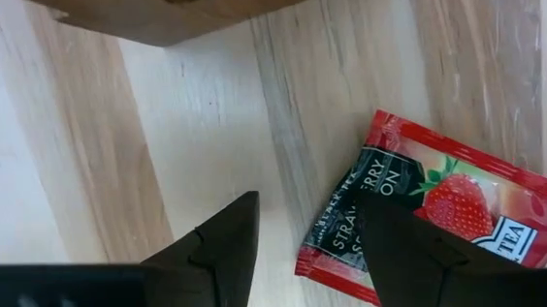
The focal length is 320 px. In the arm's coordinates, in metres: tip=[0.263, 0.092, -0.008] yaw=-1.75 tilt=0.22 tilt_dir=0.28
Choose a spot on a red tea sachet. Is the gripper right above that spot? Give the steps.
Red tea sachet: pixel (439, 211)
Going straight down, the gripper lands at: (310, 204)
Gap right in the image ~ 0.043 m
Gap up in the image ~ 0.000 m
Image right, in the arm's axes = (cos(yaw), sin(yaw)) = (cos(-1.75), sin(-1.75)) = (-0.178, -0.984)
Image up, in the arm's axes = (-sin(yaw), cos(yaw)) = (0.984, -0.178)
Move = gap right * image right + gap up * image up = 0.043 * (-0.178, -0.984) + 0.000 * (0.984, -0.178) = (-0.008, -0.042) m
Goal = tip + move = (0.263, 0.092) + (-0.008, -0.042) = (0.255, 0.050) m
Distance to move = sqrt((-0.008)**2 + (-0.042)**2) = 0.043 m
Lined up (within 0.02 m)? 0.043 >= 0.02, so no
